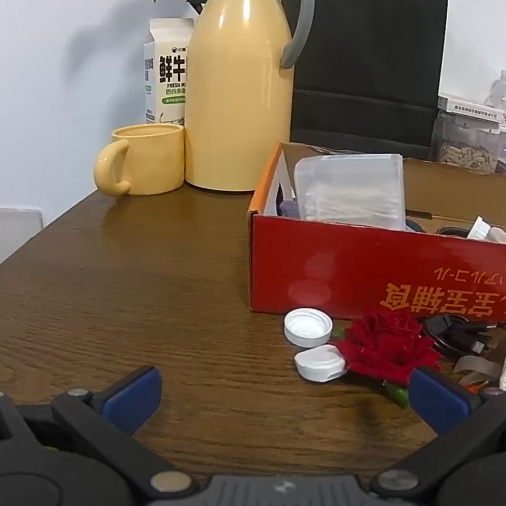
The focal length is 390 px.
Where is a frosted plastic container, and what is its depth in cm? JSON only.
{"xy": [338, 189], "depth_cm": 29.5}
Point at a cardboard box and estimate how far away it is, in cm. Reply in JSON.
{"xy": [347, 271], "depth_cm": 24.0}
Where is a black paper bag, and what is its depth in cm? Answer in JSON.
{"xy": [367, 72], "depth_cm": 52.6}
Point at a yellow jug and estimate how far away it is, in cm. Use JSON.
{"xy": [243, 53], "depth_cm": 39.5}
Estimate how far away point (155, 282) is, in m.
0.292
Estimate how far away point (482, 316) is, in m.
0.254
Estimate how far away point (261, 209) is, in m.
0.237
